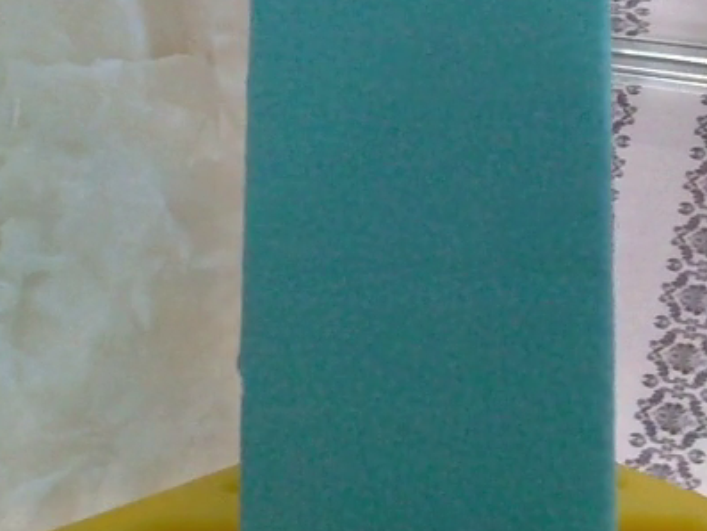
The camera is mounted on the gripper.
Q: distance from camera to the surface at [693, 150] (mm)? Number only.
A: 694
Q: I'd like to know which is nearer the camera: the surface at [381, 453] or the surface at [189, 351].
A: surface at [381, 453]
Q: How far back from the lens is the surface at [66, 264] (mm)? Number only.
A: 209
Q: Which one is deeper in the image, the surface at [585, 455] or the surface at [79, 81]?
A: surface at [79, 81]
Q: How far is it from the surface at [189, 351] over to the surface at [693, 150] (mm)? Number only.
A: 609
